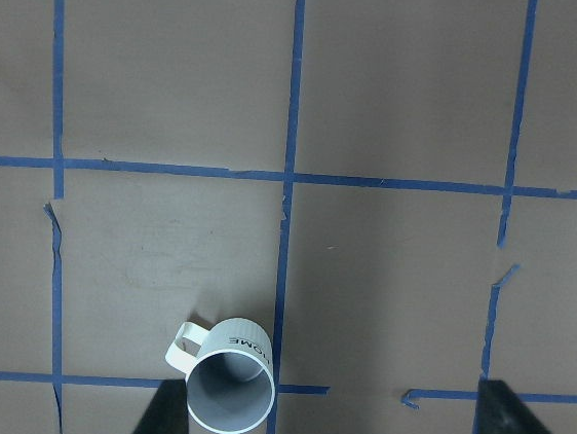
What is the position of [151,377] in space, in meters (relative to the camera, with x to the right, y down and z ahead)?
(-0.153, 0.180, 0.532)

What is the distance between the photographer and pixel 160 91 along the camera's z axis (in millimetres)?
493

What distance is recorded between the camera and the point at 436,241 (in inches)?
20.60

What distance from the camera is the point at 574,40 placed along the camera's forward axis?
0.502 metres

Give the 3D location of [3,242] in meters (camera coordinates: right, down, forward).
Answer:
(-0.302, 0.027, 0.506)

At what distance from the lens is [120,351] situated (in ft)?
1.726

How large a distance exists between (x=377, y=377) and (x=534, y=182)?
0.278m

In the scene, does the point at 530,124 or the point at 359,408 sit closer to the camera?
the point at 530,124

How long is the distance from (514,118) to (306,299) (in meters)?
0.298

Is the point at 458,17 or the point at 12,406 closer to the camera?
the point at 458,17

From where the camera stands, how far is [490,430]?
0.442ft

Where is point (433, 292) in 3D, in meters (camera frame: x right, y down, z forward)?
(0.162, 0.084, 0.531)

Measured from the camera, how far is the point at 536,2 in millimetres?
496

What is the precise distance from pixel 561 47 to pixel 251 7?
12.96 inches

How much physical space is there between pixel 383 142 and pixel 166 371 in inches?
13.66

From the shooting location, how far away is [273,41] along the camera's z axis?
0.491m

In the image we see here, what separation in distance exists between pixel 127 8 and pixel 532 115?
17.18 inches

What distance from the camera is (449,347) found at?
0.539 m

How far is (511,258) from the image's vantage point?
0.529 m

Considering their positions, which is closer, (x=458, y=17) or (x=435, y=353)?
(x=458, y=17)

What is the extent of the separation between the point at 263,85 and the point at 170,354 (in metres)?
0.282
